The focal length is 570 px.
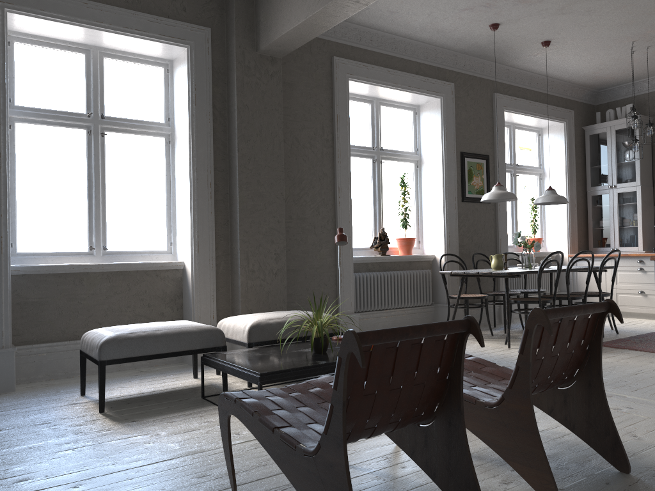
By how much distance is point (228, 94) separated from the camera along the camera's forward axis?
5.13 m

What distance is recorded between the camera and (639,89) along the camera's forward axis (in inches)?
322

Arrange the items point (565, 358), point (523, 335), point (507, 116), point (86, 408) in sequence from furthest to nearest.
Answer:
point (507, 116) > point (86, 408) > point (565, 358) > point (523, 335)

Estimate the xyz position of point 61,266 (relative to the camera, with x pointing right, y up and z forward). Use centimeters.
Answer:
(-229, -16, 447)

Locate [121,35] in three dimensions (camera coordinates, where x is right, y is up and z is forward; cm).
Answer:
(-189, 172, 463)

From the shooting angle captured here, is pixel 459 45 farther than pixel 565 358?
Yes

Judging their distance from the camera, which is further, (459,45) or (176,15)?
(459,45)

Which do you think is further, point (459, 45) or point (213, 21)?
point (459, 45)

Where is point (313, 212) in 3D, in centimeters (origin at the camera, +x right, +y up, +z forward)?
(-38, 33, 567)

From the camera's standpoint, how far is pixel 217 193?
16.7ft

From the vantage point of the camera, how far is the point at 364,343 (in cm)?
163

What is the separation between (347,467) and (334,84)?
4.80 meters

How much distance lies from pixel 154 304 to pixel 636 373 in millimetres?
3911

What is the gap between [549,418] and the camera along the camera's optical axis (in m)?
3.12

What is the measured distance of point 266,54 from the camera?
5158mm

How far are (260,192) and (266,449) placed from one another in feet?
11.1

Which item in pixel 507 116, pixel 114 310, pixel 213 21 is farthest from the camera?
pixel 507 116

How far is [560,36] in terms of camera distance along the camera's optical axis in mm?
6313

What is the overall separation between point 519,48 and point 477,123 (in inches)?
39.3

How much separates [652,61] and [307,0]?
505 cm

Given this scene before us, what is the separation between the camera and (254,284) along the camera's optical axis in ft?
16.5

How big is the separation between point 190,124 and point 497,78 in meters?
4.27

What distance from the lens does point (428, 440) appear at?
204 cm
